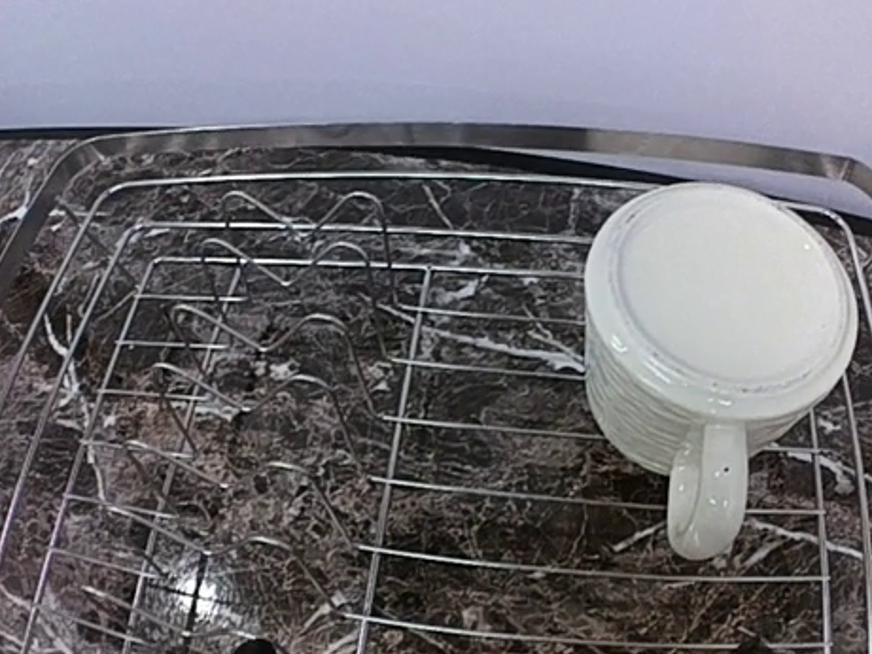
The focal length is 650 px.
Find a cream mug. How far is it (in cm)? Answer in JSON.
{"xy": [719, 297], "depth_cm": 21.4}
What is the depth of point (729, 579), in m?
0.27
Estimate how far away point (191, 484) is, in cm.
30.1
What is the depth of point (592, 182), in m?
0.39
